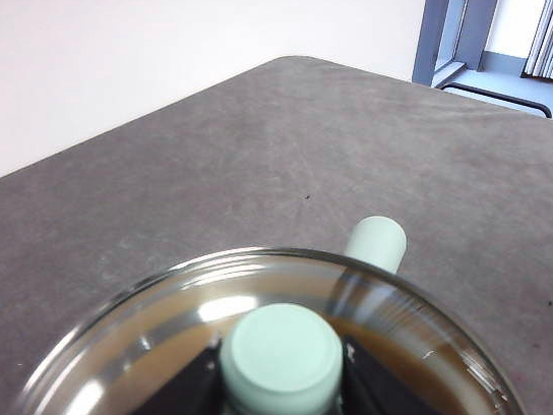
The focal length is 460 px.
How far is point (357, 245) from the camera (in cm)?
26.0
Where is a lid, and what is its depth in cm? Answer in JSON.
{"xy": [117, 358], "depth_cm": 16.5}
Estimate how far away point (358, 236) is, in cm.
26.7
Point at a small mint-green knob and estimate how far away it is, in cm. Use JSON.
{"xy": [282, 353], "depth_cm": 10.4}
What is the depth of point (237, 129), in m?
0.608
